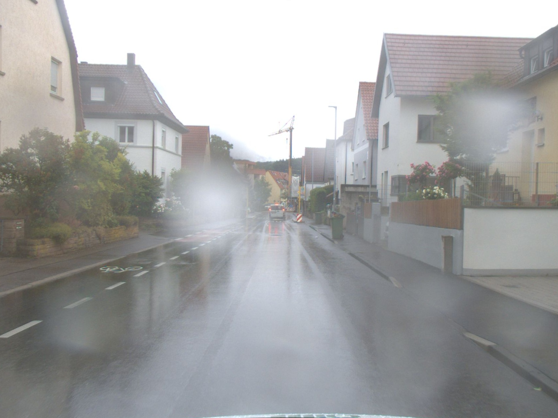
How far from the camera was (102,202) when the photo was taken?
19880mm

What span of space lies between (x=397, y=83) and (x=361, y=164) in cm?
1544

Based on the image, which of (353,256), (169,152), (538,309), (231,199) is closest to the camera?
(538,309)

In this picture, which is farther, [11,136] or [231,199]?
[231,199]

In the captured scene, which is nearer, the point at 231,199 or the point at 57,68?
the point at 57,68

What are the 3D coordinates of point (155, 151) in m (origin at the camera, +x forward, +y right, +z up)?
(38.41, -8.39, 3.74)

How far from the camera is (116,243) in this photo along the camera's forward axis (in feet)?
70.8

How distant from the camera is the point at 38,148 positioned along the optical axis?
54.9 feet

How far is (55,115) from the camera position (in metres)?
21.7

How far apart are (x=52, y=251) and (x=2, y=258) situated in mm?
1356

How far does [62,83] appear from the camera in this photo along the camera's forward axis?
22383 millimetres

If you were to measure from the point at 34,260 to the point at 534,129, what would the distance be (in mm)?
16321

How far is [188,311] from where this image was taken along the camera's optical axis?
836cm

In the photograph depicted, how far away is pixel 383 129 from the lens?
33.5 m

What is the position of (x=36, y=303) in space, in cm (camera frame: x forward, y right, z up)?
(1610, -690, -256)

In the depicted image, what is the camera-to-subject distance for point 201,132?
61493 mm

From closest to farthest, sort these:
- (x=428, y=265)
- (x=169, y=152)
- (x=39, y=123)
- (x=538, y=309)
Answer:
(x=538, y=309) < (x=428, y=265) < (x=39, y=123) < (x=169, y=152)

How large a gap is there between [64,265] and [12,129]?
6410 millimetres

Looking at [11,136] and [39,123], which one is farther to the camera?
[39,123]

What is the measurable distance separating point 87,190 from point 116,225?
489cm

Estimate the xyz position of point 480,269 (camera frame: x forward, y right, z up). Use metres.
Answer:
(11.90, 4.26, -1.23)

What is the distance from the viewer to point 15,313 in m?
15.1

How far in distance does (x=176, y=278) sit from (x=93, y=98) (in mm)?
15034
